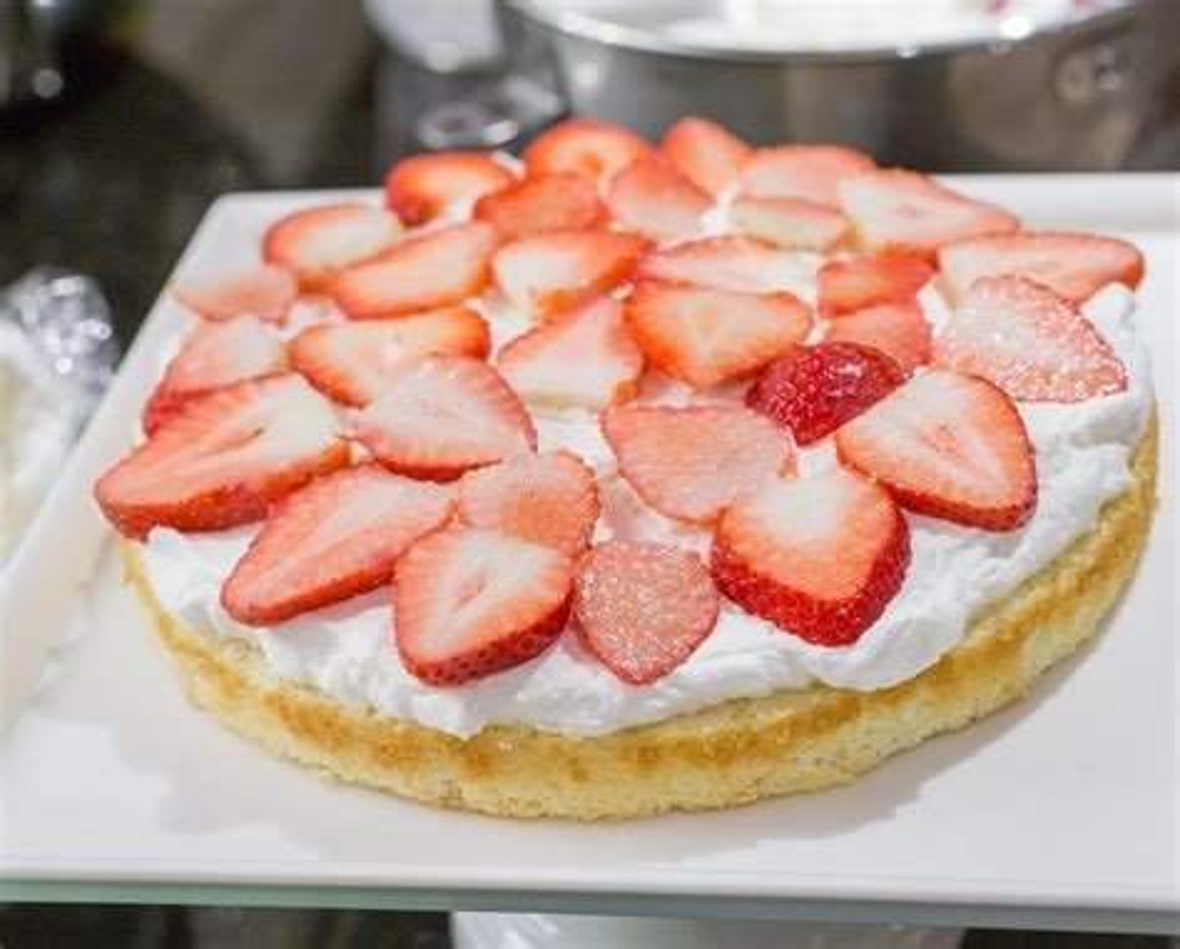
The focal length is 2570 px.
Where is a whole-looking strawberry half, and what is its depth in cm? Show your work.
Pixel: (225, 459)
Opposite edges: (103, 511), (334, 414)
Size in the image = √((334 − 103)² + (511 − 414)²) = 251 px
True size ≈ 5.5 cm
Depth = focal length × true size / size in the image = 2570 × 5.5 / 251 = 56.3 cm
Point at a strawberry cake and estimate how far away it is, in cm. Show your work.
Pixel: (633, 469)
Opposite edges: (110, 521), (1148, 424)
Size in the image = √((1148 − 110)² + (521 − 424)²) = 1043 px
True size ≈ 22.1 cm
Depth = focal length × true size / size in the image = 2570 × 22.1 / 1043 = 54.5 cm
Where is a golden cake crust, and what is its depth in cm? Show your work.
Pixel: (698, 738)
Opposite edges: (197, 701), (1101, 618)
Size in the image = √((1101 − 197)² + (701 − 618)²) = 908 px
True size ≈ 18.3 cm
Depth = focal length × true size / size in the image = 2570 × 18.3 / 908 = 51.8 cm
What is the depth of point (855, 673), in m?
0.504
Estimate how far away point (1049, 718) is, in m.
0.530
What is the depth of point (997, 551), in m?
0.525
